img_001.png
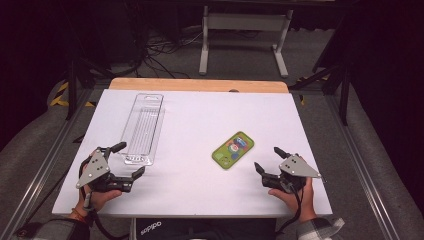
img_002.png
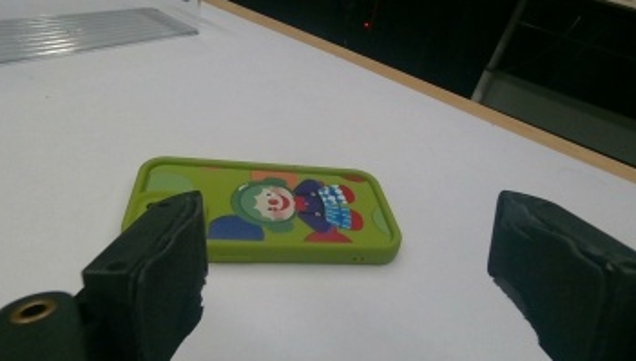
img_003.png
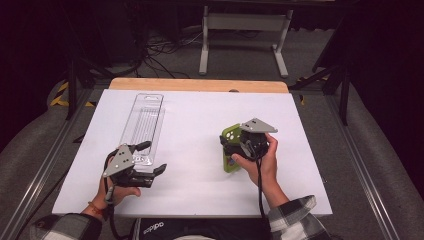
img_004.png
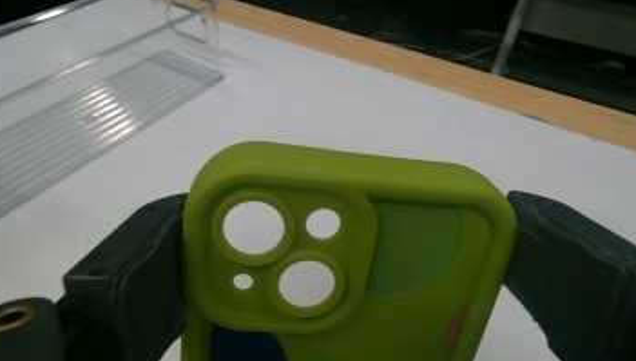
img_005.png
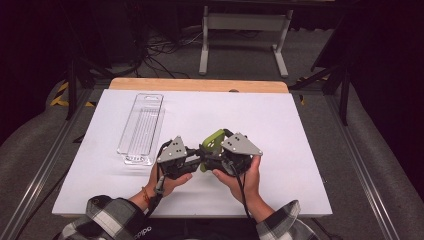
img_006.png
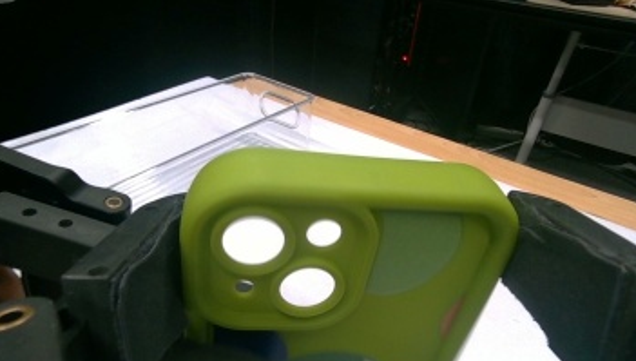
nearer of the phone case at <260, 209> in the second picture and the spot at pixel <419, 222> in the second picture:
The phone case at <260, 209> in the second picture
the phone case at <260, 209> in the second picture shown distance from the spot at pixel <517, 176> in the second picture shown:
9.2 inches
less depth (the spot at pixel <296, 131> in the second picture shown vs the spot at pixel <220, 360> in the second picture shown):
The spot at pixel <220, 360> in the second picture shown
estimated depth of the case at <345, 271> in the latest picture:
3.2 inches
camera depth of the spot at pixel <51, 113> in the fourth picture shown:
13.6 inches
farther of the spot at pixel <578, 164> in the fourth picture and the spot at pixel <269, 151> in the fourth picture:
The spot at pixel <578, 164> in the fourth picture
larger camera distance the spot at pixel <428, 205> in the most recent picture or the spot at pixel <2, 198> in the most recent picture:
The spot at pixel <2, 198> in the most recent picture
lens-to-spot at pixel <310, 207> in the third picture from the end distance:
3.1 inches
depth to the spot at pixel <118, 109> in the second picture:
11.7 inches
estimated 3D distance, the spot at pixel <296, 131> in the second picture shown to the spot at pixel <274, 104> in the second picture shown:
1.8 inches
